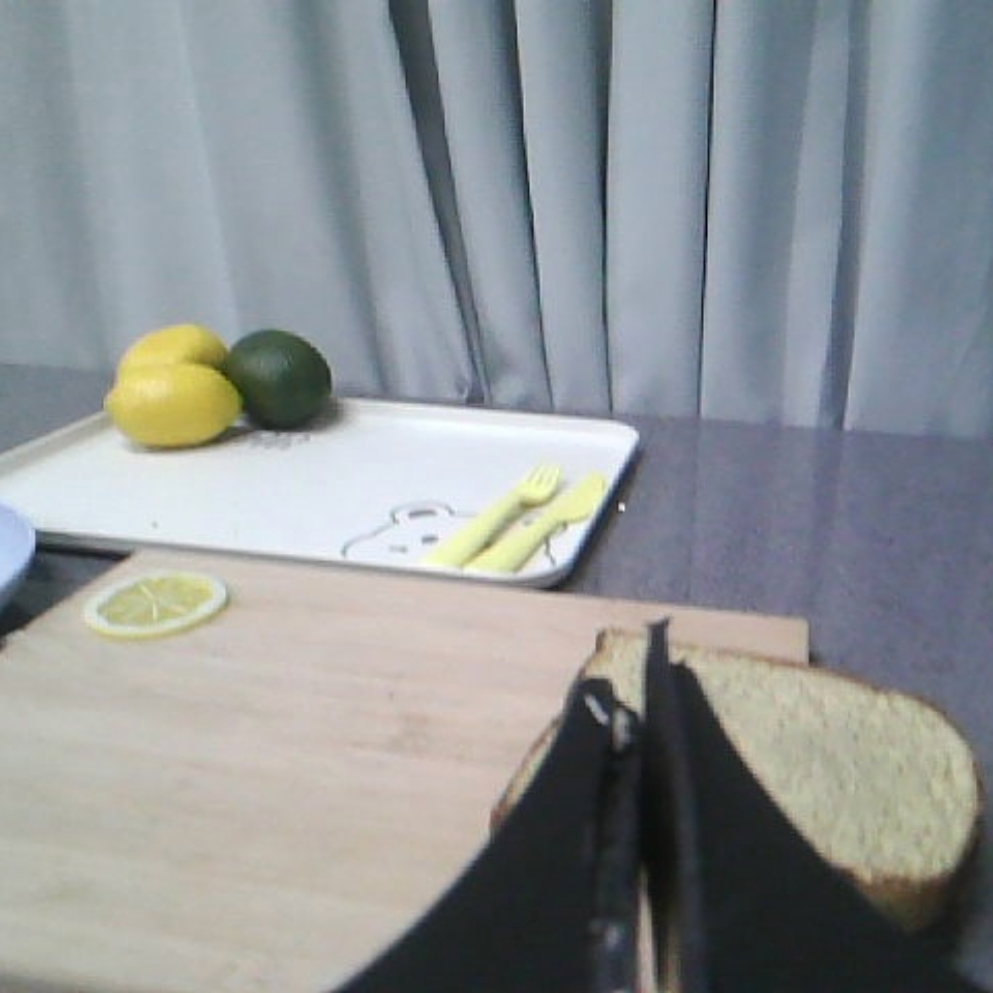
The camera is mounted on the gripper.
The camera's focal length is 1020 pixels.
**left/right distance from the fingertips to the cutting board at (x=218, y=807)
[millimetres] Positive means right.**
-133

**left/right distance from the fingertips to the bread at (x=865, y=766)
[millimetres] Positive means right.**
76

**how far in front of the tool tip is the bread at (x=865, y=766), along the approach
[millimetres]**
181

**How far forward of the tool tip is the cutting board at (x=218, y=807), along the tool axis (millimetres)?**
173

**To point my fingers straight at the bread at (x=865, y=766), up or down in my image?**
down

